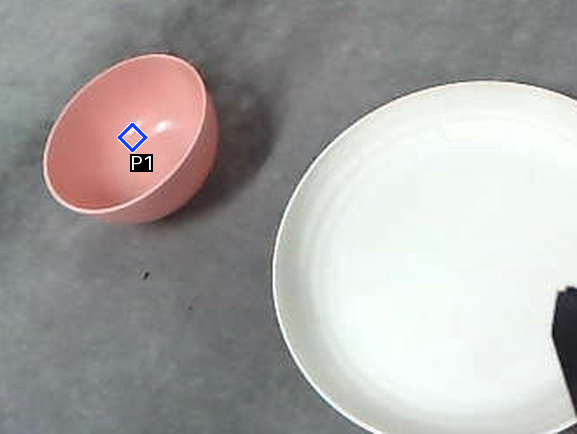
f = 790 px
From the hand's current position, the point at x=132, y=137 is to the left.
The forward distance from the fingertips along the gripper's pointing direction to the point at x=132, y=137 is 0.404 metres.
